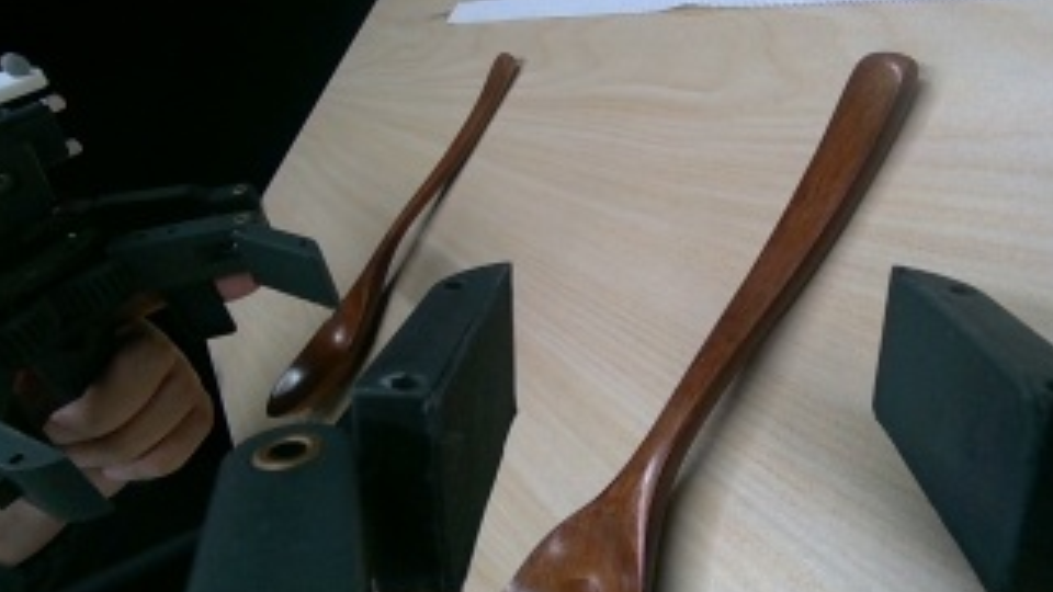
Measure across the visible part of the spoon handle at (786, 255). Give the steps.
Actual size ≈ 10.8 cm
Edge pixels: (647, 495), (902, 57)
Apparent size = √((902 - 647)² + (495 - 57)²) = 507 px
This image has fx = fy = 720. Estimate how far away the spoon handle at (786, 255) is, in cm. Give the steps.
Depth = focal length × actual size / apparent size = 720 × 10.8 / 507 = 15.3 cm
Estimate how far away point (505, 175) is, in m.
0.28
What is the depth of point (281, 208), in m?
0.51
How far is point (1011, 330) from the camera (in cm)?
7.8
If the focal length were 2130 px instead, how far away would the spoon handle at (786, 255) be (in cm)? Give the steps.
Depth = focal length × actual size / apparent size = 2130 × 10.8 / 507 = 45.4 cm
